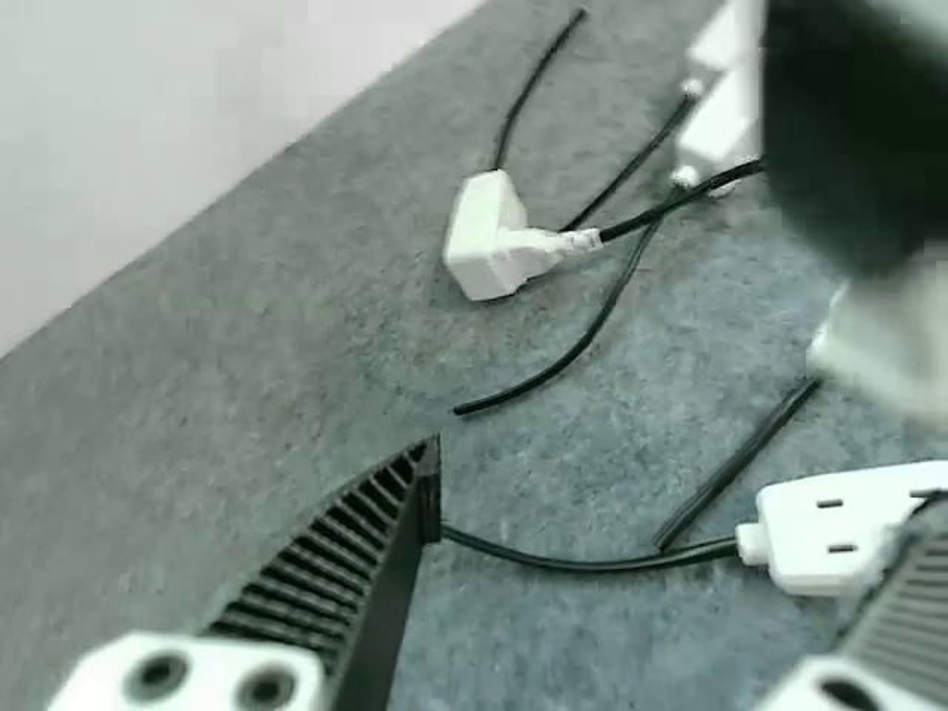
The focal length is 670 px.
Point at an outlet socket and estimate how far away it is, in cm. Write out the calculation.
Position in the image: (837, 535)
Opposite edges: (838, 473), (852, 585)
Size in the image = sqrt((852 - 838)**2 + (585 - 473)**2) = 113 px
Real size ~ 2.8 cm
Depth = focal length * real size / size in the image = 670 * 2.8 / 113 = 16.6 cm
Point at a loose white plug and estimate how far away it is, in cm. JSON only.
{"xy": [488, 255], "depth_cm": 25.4}
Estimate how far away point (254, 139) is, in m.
0.407
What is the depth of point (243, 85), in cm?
38.4
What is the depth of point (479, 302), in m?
0.286
